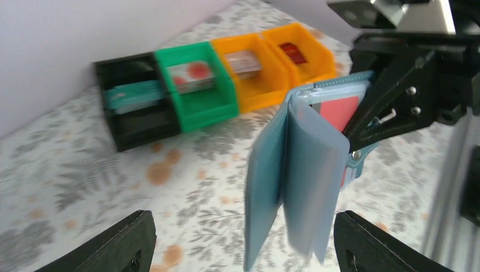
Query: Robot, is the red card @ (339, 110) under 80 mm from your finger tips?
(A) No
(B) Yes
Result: (A) No
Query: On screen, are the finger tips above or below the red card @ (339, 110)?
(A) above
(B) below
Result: (B) below
